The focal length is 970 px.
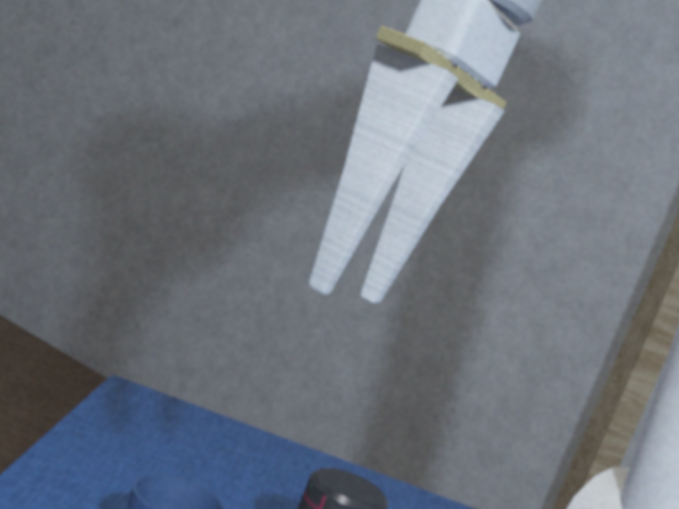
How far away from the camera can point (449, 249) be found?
2.959m

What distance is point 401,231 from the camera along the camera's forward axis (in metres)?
0.466

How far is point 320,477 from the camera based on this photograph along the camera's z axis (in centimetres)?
75.0

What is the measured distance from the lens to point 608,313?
2725mm

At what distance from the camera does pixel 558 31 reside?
2838 mm

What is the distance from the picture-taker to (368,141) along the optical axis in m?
0.420

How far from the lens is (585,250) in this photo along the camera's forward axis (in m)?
2.766
